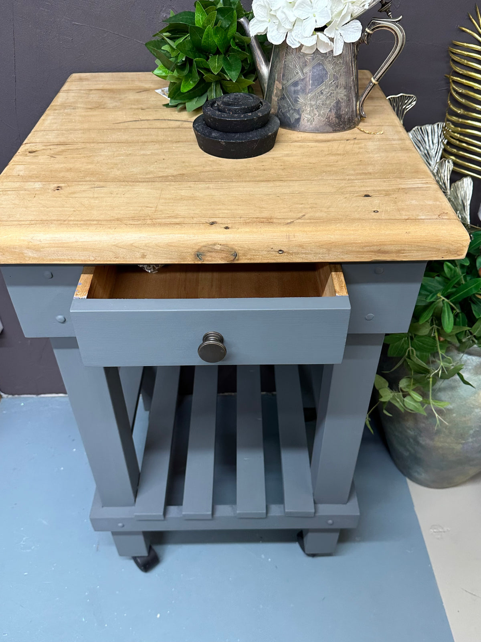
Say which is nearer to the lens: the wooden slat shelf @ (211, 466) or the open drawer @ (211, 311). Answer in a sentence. In this photo, of the wooden slat shelf @ (211, 466) and the open drawer @ (211, 311), the one closer to the camera is the open drawer.
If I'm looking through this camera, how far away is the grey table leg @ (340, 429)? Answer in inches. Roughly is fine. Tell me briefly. The grey table leg @ (340, 429) sits 45 inches from the camera.
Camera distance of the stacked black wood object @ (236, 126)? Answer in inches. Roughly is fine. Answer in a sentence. The distance between the lens and the stacked black wood object @ (236, 126) is 39 inches.
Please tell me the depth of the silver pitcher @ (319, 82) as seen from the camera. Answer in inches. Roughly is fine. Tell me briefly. The scene depth at the silver pitcher @ (319, 82) is 40 inches.
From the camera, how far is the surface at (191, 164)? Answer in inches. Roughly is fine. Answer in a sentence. From the viewpoint of this photo, the surface at (191, 164) is 39 inches away.
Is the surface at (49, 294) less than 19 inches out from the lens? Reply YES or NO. NO
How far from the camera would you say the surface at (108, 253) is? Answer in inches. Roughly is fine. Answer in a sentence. Seen from the camera, the surface at (108, 253) lies at a depth of 35 inches.
